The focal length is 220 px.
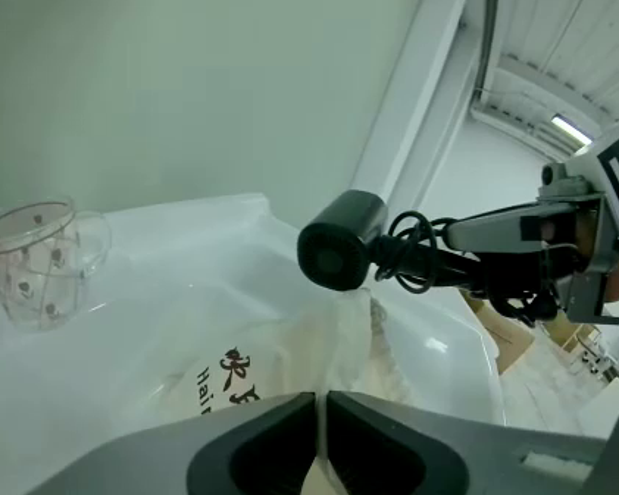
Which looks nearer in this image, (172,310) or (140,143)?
(172,310)

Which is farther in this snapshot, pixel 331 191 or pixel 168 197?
pixel 331 191

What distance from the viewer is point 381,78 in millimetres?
897

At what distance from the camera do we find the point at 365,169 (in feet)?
3.760

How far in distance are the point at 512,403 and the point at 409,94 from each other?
7.452 feet

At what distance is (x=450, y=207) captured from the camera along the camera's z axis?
11.409 feet

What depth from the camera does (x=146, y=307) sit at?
0.682ft

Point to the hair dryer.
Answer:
(346, 241)

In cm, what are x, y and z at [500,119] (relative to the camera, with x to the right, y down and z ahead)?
(304.2, -221.8, 270.5)

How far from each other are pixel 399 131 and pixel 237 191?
2.912 ft

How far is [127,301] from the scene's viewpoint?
0.193 metres

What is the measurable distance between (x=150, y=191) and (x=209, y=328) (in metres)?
0.318

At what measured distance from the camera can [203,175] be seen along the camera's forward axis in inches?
18.80

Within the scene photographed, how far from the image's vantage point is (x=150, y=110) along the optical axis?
0.320 m

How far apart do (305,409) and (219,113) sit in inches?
21.35

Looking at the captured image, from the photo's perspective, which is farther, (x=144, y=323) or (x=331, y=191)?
(x=331, y=191)

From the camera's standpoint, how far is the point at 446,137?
2.349 m

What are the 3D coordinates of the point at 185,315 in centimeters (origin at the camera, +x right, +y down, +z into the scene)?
(-15.1, 7.8, 24.3)
